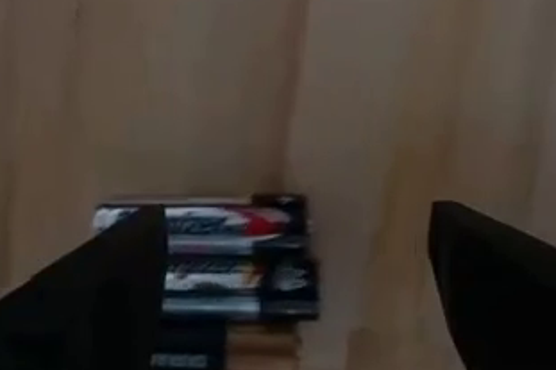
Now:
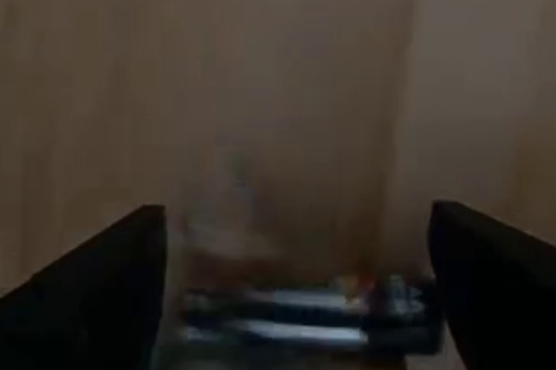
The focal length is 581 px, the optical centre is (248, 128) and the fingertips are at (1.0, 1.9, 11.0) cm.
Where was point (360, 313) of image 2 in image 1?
[254, 290]
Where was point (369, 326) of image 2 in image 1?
[261, 299]
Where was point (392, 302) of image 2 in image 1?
[280, 282]
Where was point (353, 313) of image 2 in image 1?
[248, 286]
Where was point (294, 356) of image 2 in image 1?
[203, 321]
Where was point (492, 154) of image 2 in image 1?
[370, 152]
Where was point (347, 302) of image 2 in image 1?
[244, 278]
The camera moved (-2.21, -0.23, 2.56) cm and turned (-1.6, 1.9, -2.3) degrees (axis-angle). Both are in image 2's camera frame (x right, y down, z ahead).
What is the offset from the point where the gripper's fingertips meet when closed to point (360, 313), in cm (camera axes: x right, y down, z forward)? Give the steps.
In image 1: (254, 290)
Lens distortion: small
With the camera's turn undone = (254, 290) rotated by (1.6, -1.9, 2.3) degrees = (229, 272)
Shift in x = 229 − 360 = -131 px
Pixels from centre = 229 − 248 = -19 px
Depth = (focal length × move right − pixels from centre × move ahead) / shift = (581 × (-2.21) − (-19) × 2.56) / (-131) = (-1284.01 − (-48.64)) / (-131) = -1235.37 / (-131) = 9.4 cm
Right of the camera = (x − centre x) × depth / focal length = (360 − 248) × 9.4 / 581 = 1.8 cm
Down from the camera = (y − centre y) × depth / focal length = (313 − 128) × 9.4 / 581 = 3.0 cm
Offset = (right, down, depth) − fingertips = (1.8, 3.0, 9.4) − (1.0, 1.9, 11.0) = (0.8, 1.1, -1.6) cm
Between the fingers? yes
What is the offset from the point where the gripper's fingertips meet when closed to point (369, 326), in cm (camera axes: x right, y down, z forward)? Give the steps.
In image 1: (261, 299)
Lens distortion: small
With the camera's turn undone = (261, 299) rotated by (1.6, -1.9, 2.3) degrees = (235, 282)
Shift in x = 235 − 369 = -134 px
Pixels from centre = 235 − 248 = -13 px
Depth = (focal length × move right − pixels from centre × move ahead) / shift = (581 × (-2.21) − (-13) × 2.56) / (-134) = (-1284.01 − (-33.28)) / (-134) = -1250.73 / (-134) = 9.3 cm
Right of the camera = (x − centre x) × depth / focal length = (369 − 248) × 9.3 / 581 = 1.9 cm
Down from the camera = (y − centre y) × depth / focal length = (326 − 128) × 9.3 / 581 = 3.2 cm
Offset = (right, down, depth) − fingertips = (1.9, 3.2, 9.3) − (1.0, 1.9, 11.0) = (0.9, 1.3, -1.7) cm
Between the fingers? yes
